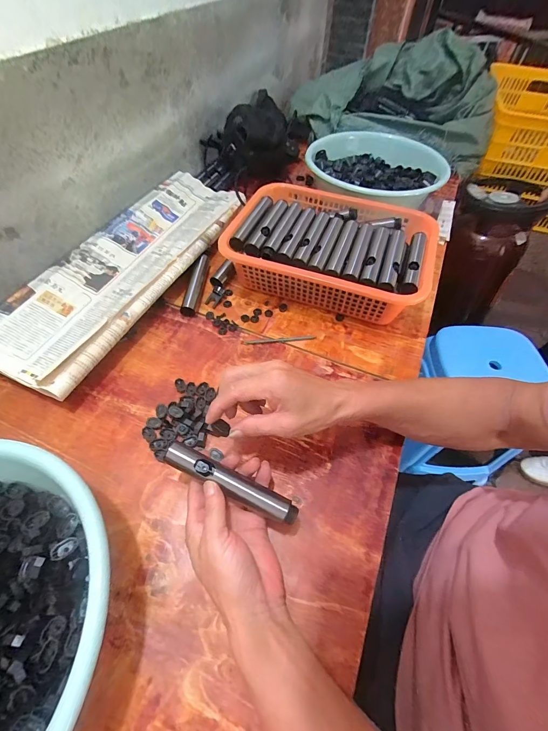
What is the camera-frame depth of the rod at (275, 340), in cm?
51.5
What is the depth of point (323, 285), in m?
0.511
